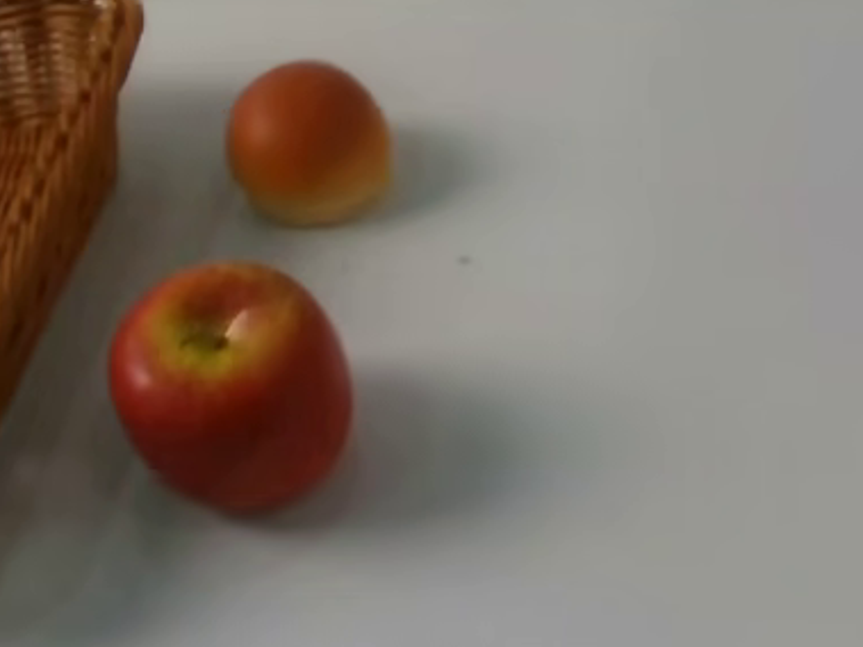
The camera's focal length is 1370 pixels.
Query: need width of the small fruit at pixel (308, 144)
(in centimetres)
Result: 6.6 centimetres.
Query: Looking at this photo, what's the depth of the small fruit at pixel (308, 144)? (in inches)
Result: 21.6 inches.
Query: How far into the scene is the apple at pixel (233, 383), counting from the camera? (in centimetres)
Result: 43.6 centimetres.
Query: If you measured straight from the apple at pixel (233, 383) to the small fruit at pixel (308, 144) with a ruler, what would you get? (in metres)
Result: 0.151 metres.
